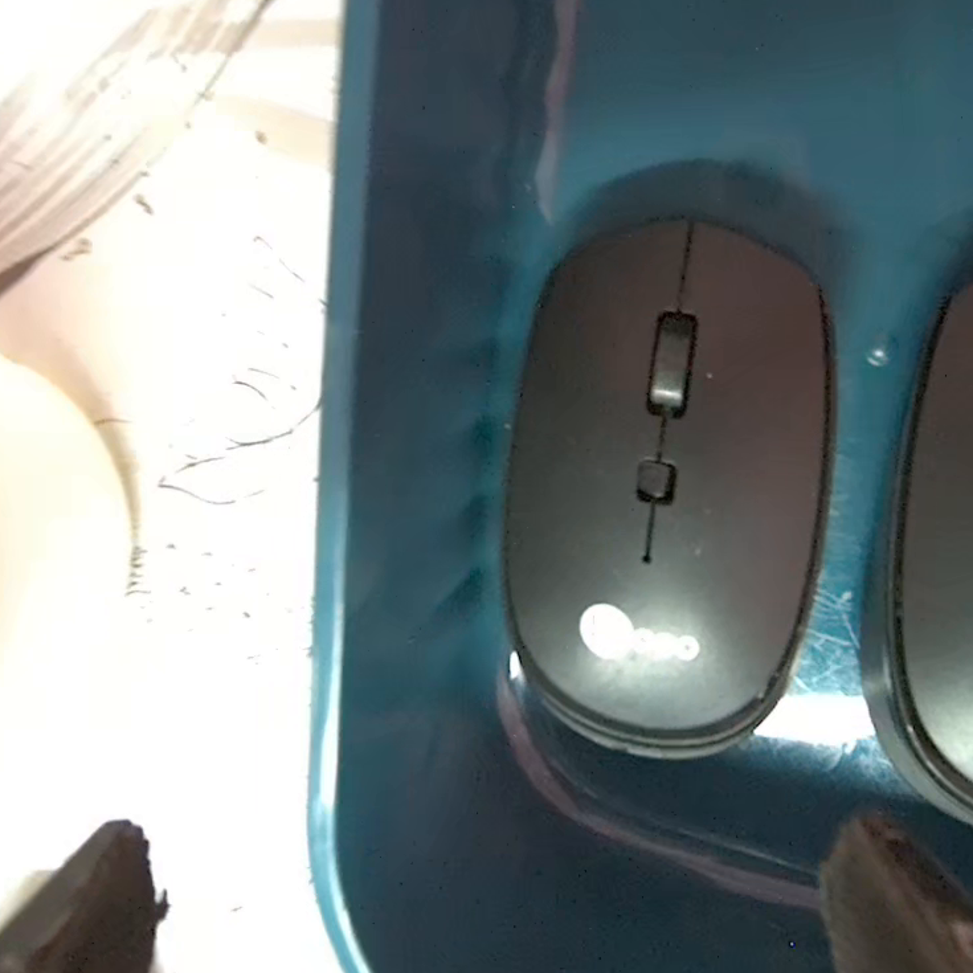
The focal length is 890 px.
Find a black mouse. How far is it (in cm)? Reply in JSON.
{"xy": [675, 376], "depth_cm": 15.9}
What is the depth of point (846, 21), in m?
0.160
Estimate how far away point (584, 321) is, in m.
0.165
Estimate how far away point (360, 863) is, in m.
0.151
